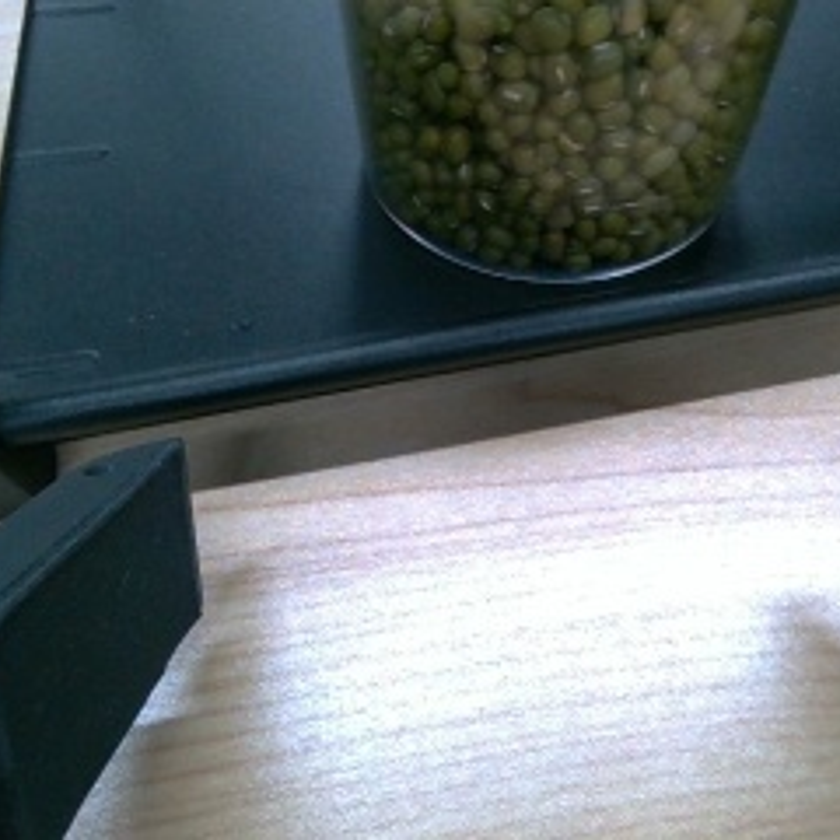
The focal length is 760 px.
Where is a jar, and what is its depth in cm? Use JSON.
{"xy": [558, 113], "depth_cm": 9.6}
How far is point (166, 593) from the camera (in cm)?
8.0
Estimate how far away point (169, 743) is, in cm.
9.5
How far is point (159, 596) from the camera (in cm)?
7.8
